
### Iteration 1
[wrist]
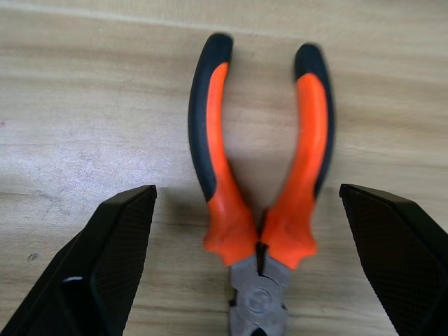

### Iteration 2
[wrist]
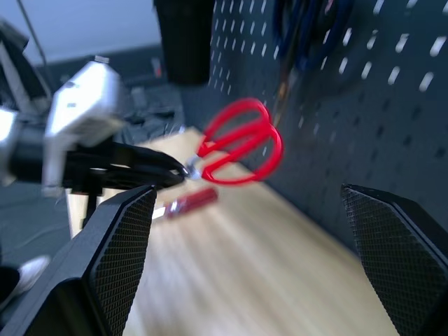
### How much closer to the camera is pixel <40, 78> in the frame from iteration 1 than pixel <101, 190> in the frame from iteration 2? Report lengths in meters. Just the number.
0.121

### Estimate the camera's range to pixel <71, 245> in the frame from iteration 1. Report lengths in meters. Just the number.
0.064

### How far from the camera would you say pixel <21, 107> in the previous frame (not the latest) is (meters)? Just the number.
0.113

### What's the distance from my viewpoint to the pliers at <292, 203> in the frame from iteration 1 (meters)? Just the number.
0.108

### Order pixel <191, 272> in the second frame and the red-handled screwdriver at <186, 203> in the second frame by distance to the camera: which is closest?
pixel <191, 272> in the second frame

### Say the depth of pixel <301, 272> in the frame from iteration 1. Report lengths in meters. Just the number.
0.119

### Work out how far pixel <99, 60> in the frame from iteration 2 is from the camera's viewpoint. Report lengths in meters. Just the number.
0.182

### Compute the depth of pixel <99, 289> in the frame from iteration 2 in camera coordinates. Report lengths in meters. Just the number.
0.061

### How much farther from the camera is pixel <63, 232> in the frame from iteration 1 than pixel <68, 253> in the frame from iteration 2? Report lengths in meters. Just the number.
0.046

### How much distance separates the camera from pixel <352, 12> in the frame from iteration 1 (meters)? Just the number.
0.133

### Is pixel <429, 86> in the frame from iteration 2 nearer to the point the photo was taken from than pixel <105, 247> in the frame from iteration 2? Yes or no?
No.

